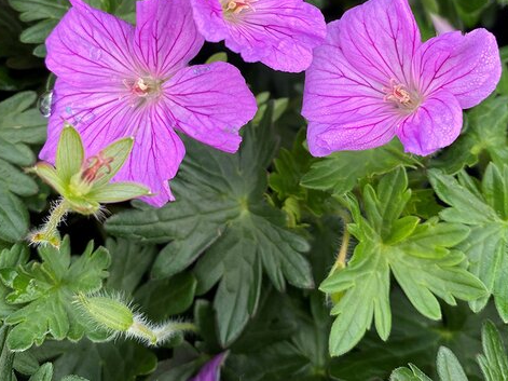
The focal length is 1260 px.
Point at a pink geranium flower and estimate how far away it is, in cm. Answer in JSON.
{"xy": [141, 86], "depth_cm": 24.3}
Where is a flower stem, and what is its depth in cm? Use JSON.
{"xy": [158, 330], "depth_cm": 24.8}
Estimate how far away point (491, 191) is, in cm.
25.3
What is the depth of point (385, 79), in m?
0.25
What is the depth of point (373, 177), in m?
0.26
